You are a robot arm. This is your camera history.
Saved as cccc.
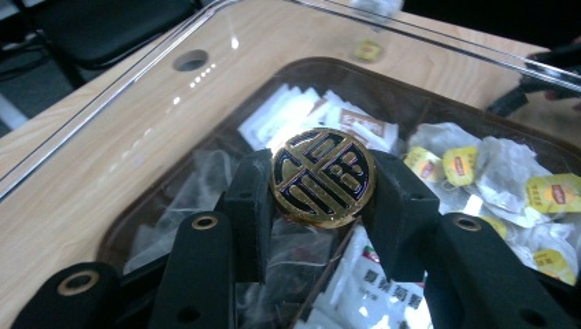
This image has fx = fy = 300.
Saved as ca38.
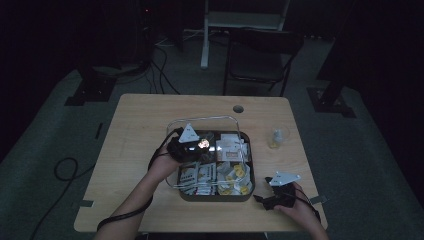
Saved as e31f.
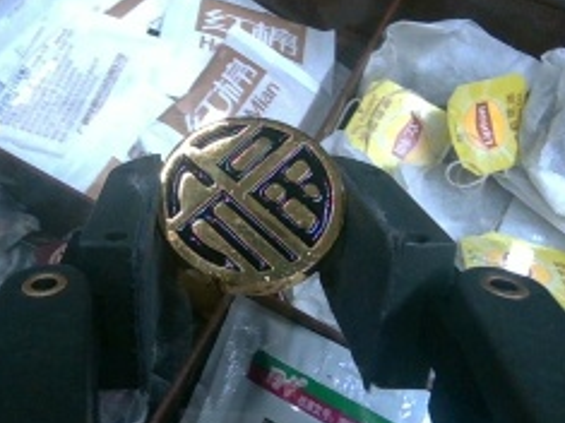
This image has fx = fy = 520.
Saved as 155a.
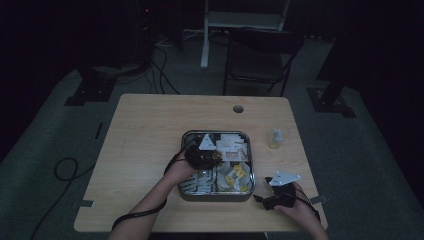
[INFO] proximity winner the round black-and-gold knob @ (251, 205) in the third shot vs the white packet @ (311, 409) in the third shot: the round black-and-gold knob
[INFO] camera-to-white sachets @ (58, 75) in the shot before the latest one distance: 16.9cm
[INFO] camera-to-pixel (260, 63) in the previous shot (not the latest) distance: 18.5cm
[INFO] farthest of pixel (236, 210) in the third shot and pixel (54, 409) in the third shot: pixel (236, 210) in the third shot
